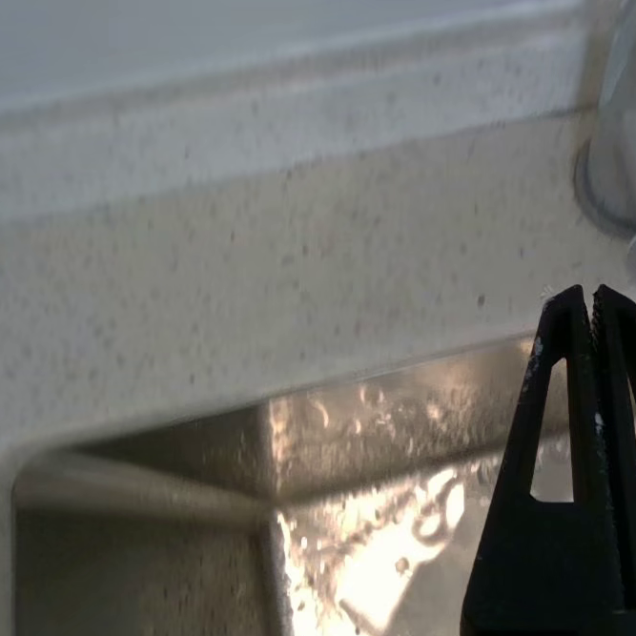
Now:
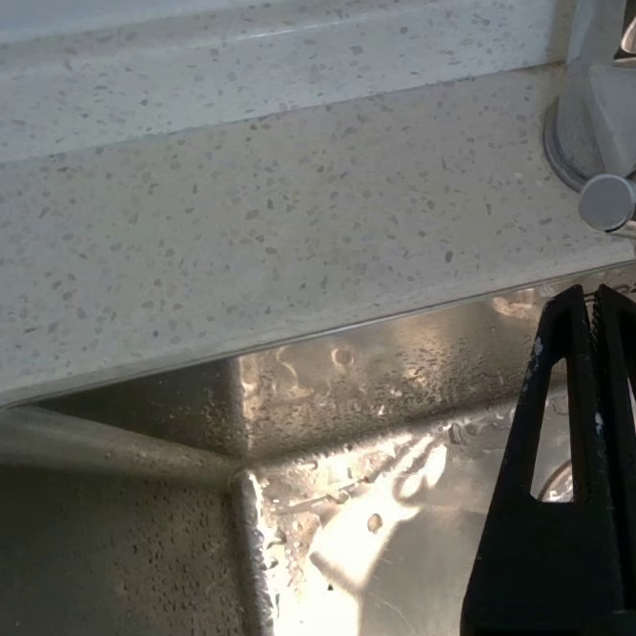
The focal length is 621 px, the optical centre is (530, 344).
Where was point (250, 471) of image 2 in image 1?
[278, 513]
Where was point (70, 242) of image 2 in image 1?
[111, 289]
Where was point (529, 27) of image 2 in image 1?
[560, 73]
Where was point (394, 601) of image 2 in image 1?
out of view
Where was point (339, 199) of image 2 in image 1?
[373, 244]
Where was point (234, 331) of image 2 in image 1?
[268, 375]
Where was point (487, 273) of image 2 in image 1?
[519, 316]
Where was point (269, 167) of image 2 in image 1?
[304, 213]
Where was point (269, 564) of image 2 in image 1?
[296, 608]
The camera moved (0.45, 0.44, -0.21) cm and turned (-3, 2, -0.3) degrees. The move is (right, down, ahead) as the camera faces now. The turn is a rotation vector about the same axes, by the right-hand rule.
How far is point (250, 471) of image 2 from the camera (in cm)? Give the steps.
Match in image 1: (278, 513)
Lens distortion: small
With the camera's turn undone = (278, 513) rotated by (3, -2, 0.3) degrees = (255, 479)
Disparity in y = 479 - 471 = 8 px, too small to triangulate
Estimated depth ≈ 43.8 cm
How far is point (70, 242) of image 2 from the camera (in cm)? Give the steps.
Match in image 1: (111, 289)
Lens distortion: small
With the camera's turn undone = (111, 289) rotated by (3, -2, 0.3) degrees = (76, 252)
Disparity in y = 252 - 242 = 10 px
Pixels from centre = 252 - 344 = -92 px
Depth = (focal length * move down - pixels from centre * move ahead) / disparity = (621 * 0.44 - (-92) * (-0.21)) / 10 = (273.24 - 19.32) / 10 = 253.92 / 10 = 25.4 cm
